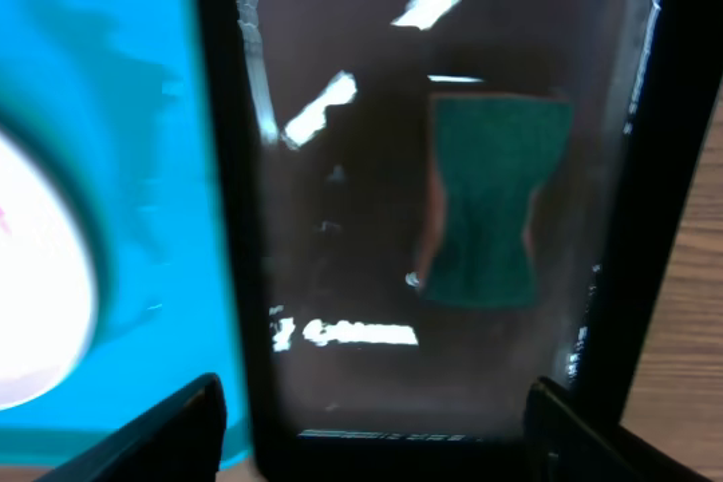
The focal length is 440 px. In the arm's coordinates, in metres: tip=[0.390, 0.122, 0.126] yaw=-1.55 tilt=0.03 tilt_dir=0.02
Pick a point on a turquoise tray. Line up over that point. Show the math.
Turquoise tray: at (79, 71)
Where the gripper would land: (374, 207)
Error right in the image ~ -0.130 m
Error up in the image ~ 0.063 m
Image right, in the arm's axes = (cos(yaw), sin(yaw)) = (cos(-1.55), sin(-1.55)) = (0.021, -1.000)
Image up, in the arm's axes = (-sin(yaw), cos(yaw)) = (1.000, 0.021)
Move = error right * image right + error up * image up = -0.130 * (0.021, -1.000) + 0.063 * (1.000, 0.021) = (0.060, 0.131) m
Target = tip + move = (0.390, 0.122) + (0.060, 0.131) = (0.450, 0.253) m
Distance to move = sqrt(0.060**2 + 0.131**2) = 0.144 m
Lined up before the move (within 0.02 m)? 0.144 >= 0.02, so no
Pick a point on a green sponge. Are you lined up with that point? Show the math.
Green sponge: at (500, 133)
Where the gripper would land: (374, 207)
Error right in the image ~ 0.051 m
Error up in the image ~ 0.041 m
Image right, in the arm's axes = (cos(yaw), sin(yaw)) = (cos(-1.55), sin(-1.55)) = (0.021, -1.000)
Image up, in the arm's axes = (-sin(yaw), cos(yaw)) = (1.000, 0.021)
Move = error right * image right + error up * image up = 0.051 * (0.021, -1.000) + 0.041 * (1.000, 0.021) = (0.042, -0.050) m
Target = tip + move = (0.390, 0.122) + (0.042, -0.050) = (0.432, 0.072) m
Distance to move = sqrt(0.042**2 + (-0.050)**2) = 0.065 m
Lined up (within 0.02 m)? 0.065 >= 0.02, so no
